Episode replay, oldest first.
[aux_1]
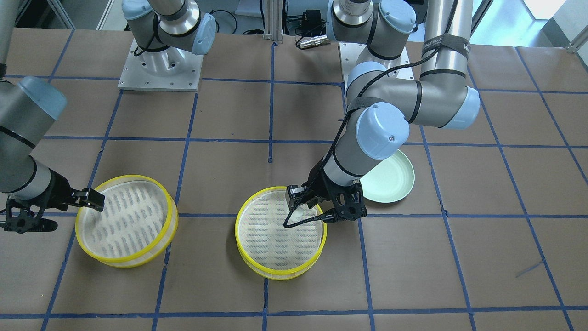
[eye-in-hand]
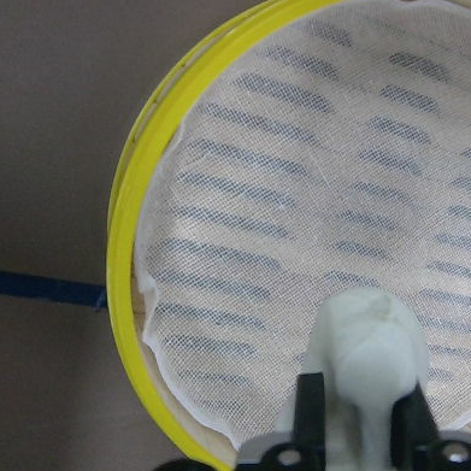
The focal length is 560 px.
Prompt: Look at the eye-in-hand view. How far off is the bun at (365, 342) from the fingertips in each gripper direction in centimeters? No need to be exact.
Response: 0 right, 2 up and 0 forward

